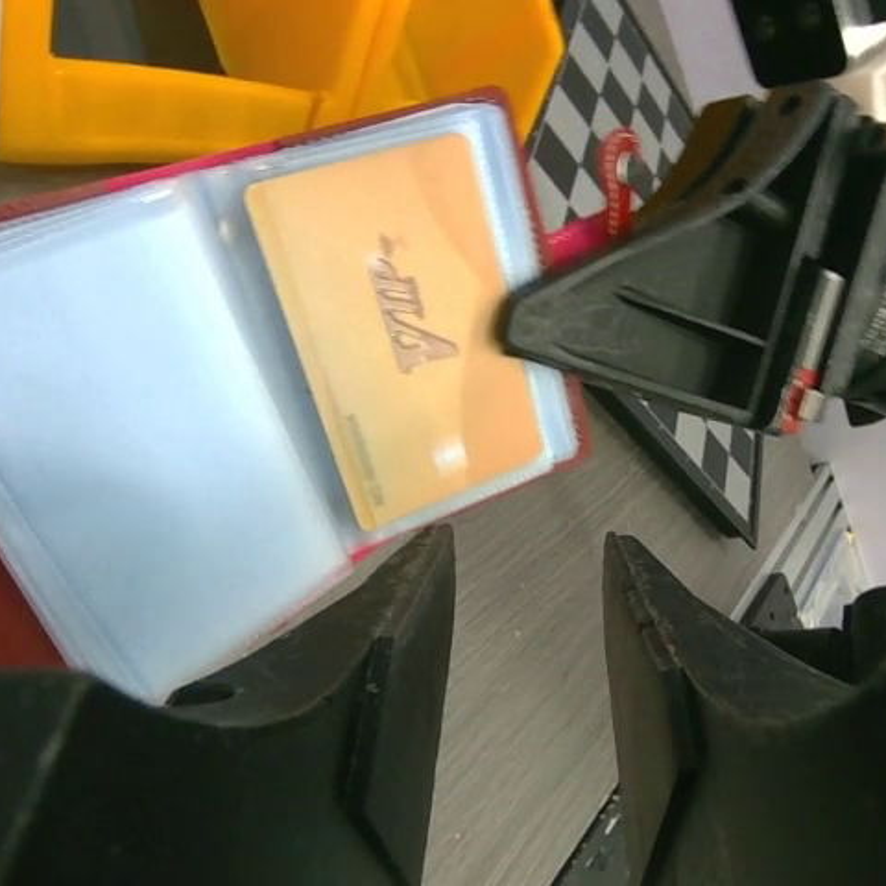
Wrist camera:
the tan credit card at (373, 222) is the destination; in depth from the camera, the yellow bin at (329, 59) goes closer
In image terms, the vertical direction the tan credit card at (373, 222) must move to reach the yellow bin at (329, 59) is up.
